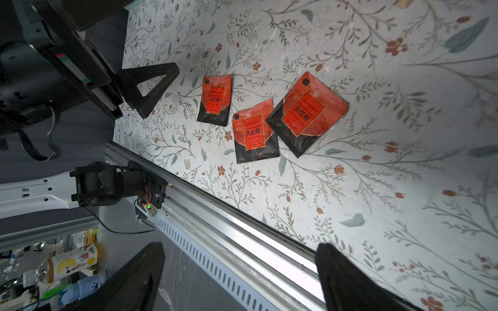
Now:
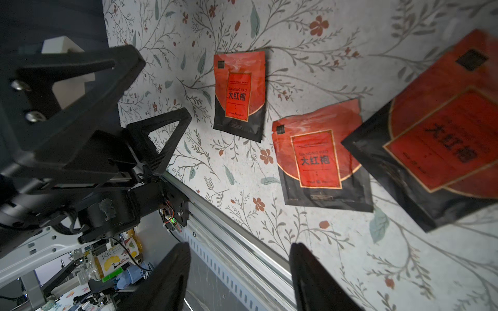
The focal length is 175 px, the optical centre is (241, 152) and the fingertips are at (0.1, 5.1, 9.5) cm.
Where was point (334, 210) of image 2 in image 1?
[262, 161]
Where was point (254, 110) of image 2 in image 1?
[223, 107]
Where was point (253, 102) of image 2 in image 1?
[223, 102]
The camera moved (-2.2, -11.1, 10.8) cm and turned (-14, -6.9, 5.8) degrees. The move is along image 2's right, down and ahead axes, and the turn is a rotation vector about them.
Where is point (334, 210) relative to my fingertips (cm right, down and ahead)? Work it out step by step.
Same point in image 1: (262, 161)
Lens distortion: small
With the camera's turn undone = (262, 161) rotated by (14, 6.9, -5.8) degrees = (283, 114)
Disparity in y = 114 - 210 = -96 px
Pixels from centre = 114 - 152 = -38 px
Depth = (focal length * move down - pixels from centre * move ahead) / disparity = (175 * (-11.1) - (-38) * 10.8) / (-96) = (-1942.5 - (-410.4)) / (-96) = -1532.1 / (-96) = 16.0 cm
Right of the camera: about 8.6 cm
Down from the camera: about 5.0 cm
Offset = (right, down, depth) - fingertips = (8.6, 5.0, 16.0) - (0.1, 5.1, 9.5) = (8.5, -0.1, 6.5) cm
Is that point where the fingertips would close? no
